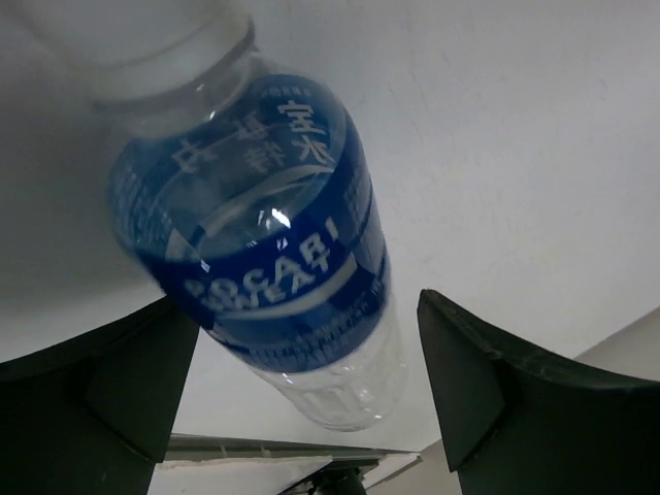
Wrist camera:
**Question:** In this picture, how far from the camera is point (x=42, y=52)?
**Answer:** About 91 millimetres from the camera.

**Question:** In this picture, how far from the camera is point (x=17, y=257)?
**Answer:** About 126 millimetres from the camera.

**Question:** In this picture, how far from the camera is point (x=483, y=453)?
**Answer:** About 88 millimetres from the camera.

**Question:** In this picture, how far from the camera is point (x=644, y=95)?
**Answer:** About 199 millimetres from the camera.

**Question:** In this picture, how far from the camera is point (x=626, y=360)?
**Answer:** About 733 millimetres from the camera.

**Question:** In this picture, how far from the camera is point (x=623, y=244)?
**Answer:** About 363 millimetres from the camera.

